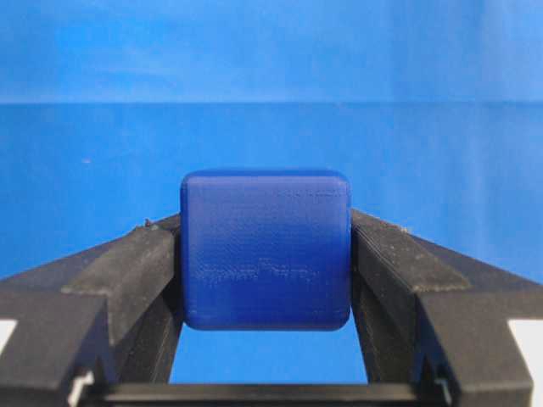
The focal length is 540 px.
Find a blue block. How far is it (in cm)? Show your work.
Position in the image: (266, 248)
Endpoints: (181, 250), (349, 250)
Apparent size = 349 − 181 = 168 px
Physical size ≈ 3.8 cm
Depth = focal length × physical size / apparent size = 540 × 3.8 / 168 = 12.2 cm
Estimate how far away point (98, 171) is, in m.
0.356
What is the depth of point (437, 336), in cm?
8.5
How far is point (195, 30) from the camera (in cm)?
35.9
